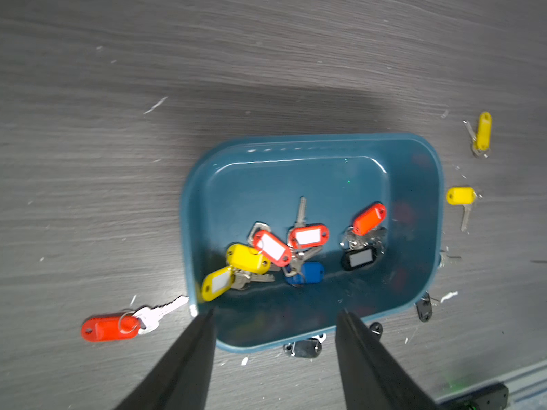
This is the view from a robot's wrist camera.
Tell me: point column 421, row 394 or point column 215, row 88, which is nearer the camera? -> Point column 421, row 394
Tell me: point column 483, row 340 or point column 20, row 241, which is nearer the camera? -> Point column 20, row 241
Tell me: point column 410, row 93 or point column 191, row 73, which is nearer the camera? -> Point column 191, row 73
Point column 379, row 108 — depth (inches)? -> 10.7 inches
